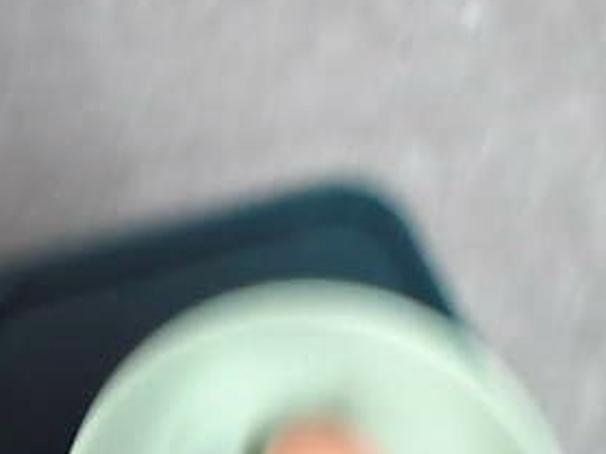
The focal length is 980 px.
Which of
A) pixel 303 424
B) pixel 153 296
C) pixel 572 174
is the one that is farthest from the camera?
pixel 572 174

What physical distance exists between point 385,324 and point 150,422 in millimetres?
74

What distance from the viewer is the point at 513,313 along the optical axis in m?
0.367

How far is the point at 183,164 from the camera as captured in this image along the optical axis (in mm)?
372

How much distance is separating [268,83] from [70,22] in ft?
0.261

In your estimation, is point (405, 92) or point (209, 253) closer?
point (209, 253)

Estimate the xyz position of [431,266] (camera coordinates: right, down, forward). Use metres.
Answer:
(0.047, 0.014, 0.362)

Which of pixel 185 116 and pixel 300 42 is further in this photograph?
pixel 300 42

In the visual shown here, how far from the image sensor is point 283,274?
0.353 meters

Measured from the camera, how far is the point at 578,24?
0.449m

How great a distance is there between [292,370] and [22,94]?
155mm

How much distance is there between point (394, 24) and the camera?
0.428 metres

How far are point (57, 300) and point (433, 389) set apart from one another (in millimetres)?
129

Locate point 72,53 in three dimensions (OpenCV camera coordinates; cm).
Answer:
(-8.8, -6.6, 38.9)

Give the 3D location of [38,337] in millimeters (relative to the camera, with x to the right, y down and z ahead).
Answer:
(-86, 36, 325)

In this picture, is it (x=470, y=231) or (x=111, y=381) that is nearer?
(x=111, y=381)

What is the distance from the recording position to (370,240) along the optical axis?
1.204 feet

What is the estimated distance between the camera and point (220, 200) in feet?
1.205

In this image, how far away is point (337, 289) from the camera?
13.96 inches

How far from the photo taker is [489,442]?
0.943ft

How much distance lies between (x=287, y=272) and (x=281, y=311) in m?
0.067

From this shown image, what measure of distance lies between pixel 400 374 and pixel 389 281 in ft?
0.221

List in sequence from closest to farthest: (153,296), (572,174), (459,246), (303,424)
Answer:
(303,424) → (153,296) → (459,246) → (572,174)
